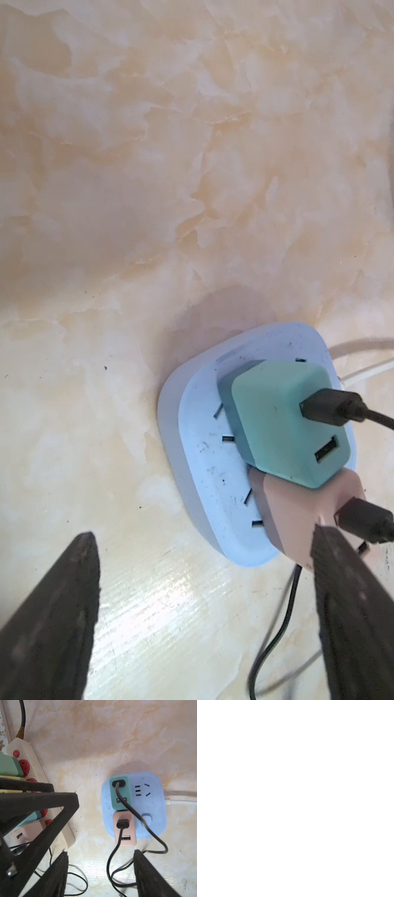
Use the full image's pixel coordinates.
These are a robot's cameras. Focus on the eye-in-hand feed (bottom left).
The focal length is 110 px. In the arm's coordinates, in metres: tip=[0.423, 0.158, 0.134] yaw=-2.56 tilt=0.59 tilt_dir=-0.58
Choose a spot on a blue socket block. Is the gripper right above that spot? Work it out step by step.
Blue socket block: at (151, 802)
Where the gripper would land: (115, 831)
Error right in the picture ≈ 0.056 m
Error up in the picture ≈ 0.047 m
Picture right, in the arm's axes = (cos(yaw), sin(yaw)) = (cos(-2.56), sin(-2.56)) = (-0.836, -0.549)
Picture up, in the arm's axes = (-sin(yaw), cos(yaw)) = (0.549, -0.836)
Move = error right * picture right + error up * picture up = 0.056 * (-0.836, -0.549) + 0.047 * (0.549, -0.836) = (-0.021, -0.070) m
New position = tip + move = (0.423, 0.158) + (-0.021, -0.070) = (0.402, 0.088) m
Distance to move = sqrt((-0.021)^2 + (-0.070)^2) = 0.073 m
Lined up (within 0.02 m)? 0.073 >= 0.02, so no
